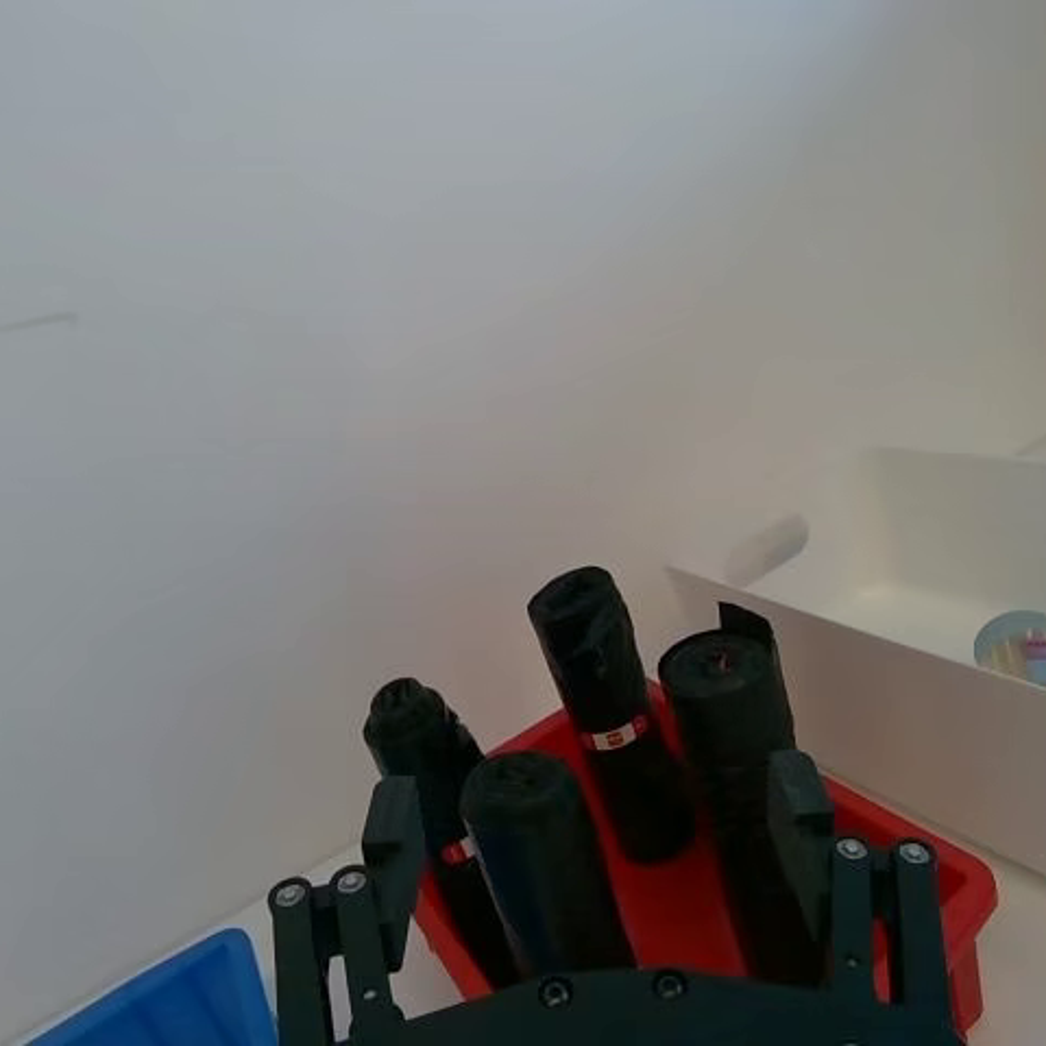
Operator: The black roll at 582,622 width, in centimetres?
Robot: 4 cm.
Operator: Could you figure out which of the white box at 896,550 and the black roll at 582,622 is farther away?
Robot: The white box.
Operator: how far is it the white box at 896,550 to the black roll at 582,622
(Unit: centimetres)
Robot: 33 cm.
